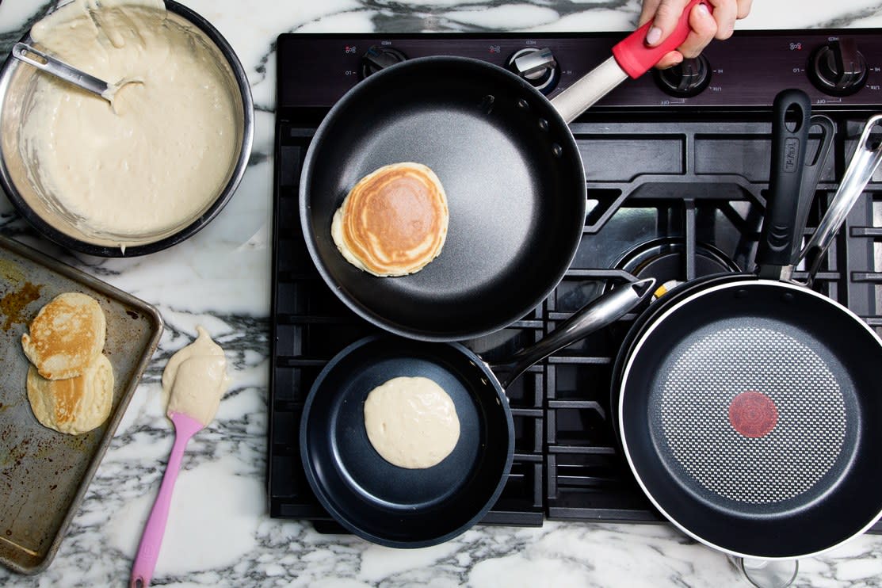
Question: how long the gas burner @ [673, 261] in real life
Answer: ~11.8 centimetres

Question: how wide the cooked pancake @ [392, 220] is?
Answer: ~11.4 centimetres

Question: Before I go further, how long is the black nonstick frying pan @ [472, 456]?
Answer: ~39.0 centimetres

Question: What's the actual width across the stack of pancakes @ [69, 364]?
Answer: ~7.9 centimetres

